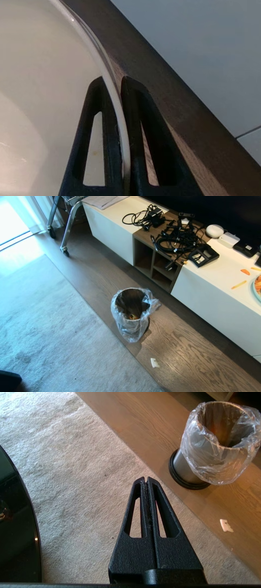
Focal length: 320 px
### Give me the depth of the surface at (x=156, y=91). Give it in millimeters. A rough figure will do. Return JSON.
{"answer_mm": 802}

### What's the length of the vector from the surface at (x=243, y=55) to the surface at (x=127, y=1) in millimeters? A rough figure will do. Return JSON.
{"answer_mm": 282}

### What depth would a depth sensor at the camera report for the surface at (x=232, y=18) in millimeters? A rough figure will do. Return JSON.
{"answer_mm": 478}

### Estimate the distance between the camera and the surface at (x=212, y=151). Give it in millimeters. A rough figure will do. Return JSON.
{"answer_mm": 772}

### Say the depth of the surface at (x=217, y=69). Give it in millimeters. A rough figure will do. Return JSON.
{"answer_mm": 578}

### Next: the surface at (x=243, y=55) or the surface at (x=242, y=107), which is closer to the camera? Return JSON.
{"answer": "surface at (x=243, y=55)"}

